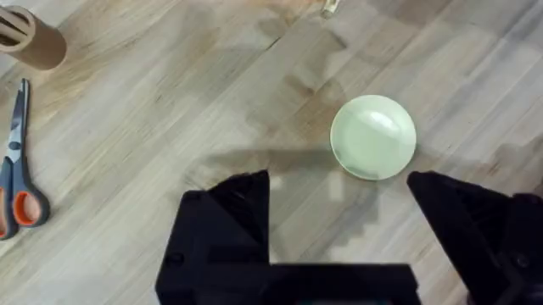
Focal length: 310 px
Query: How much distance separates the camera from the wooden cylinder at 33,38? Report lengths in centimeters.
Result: Estimated at 36.9 cm.
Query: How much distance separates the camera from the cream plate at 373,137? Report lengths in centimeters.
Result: Estimated at 41.6 cm.
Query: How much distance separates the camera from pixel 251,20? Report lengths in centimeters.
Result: Estimated at 43.3 cm.
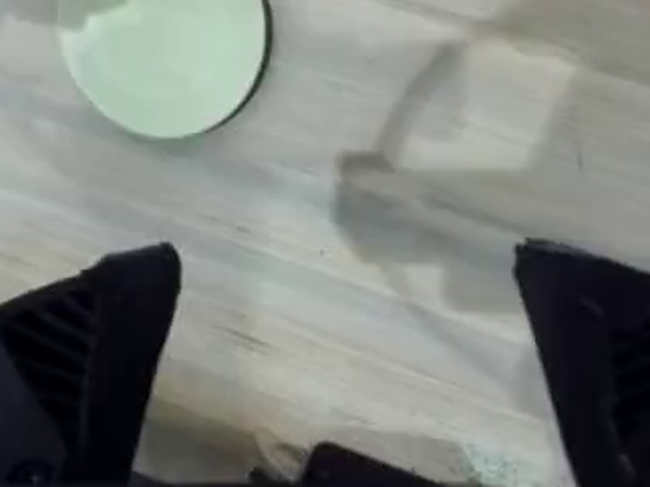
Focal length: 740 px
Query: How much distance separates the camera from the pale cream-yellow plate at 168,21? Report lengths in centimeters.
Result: Estimated at 38.3 cm.
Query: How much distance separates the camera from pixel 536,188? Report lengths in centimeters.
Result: Estimated at 36.8 cm.
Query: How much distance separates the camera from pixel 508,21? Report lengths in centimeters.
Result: Estimated at 34.9 cm.
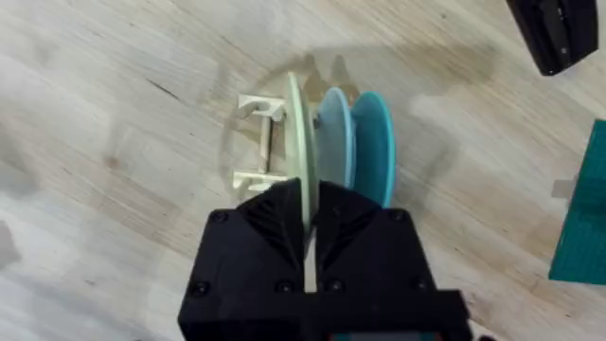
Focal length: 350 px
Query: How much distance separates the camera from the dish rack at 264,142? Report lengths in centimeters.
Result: Estimated at 30.6 cm.
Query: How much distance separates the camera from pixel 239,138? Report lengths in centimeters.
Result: Estimated at 31.4 cm.
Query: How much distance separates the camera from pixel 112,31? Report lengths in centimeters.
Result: Estimated at 29.3 cm.
